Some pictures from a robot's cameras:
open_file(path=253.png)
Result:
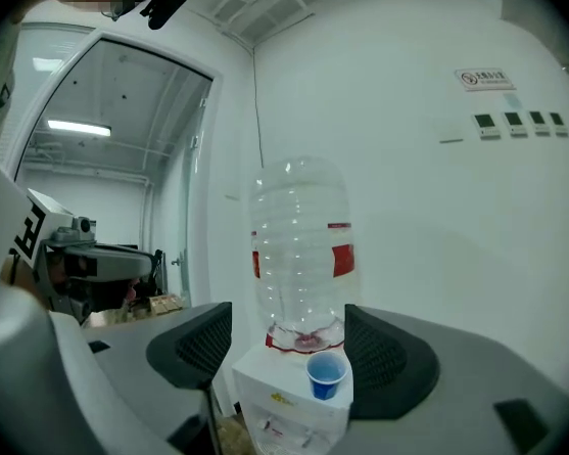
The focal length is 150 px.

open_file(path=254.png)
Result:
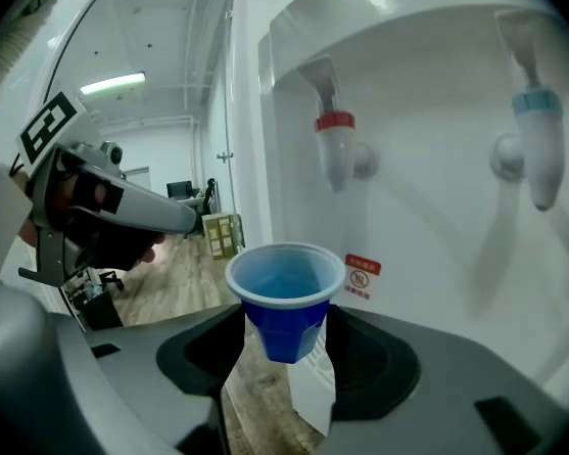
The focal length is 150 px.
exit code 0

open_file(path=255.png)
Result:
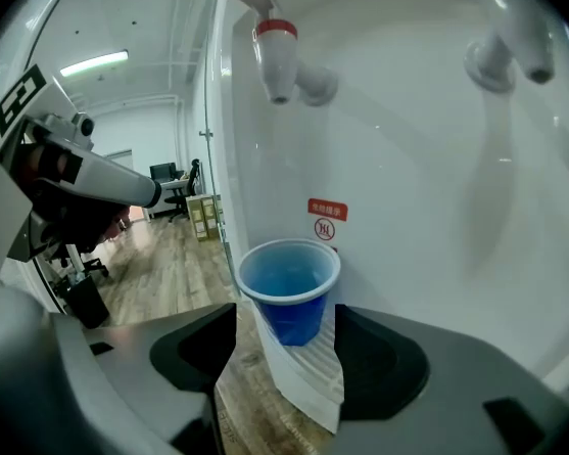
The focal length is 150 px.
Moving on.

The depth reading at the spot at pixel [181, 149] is 3188 mm.
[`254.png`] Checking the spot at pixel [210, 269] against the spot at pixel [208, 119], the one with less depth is the spot at pixel [210, 269].
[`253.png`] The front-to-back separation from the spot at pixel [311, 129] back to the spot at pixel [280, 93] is 134 mm.
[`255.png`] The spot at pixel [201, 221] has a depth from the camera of 1559 mm.
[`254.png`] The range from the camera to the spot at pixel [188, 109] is 2941 mm.
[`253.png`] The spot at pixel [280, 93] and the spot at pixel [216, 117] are 413 mm apart.
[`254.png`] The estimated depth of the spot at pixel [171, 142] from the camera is 3122 mm.
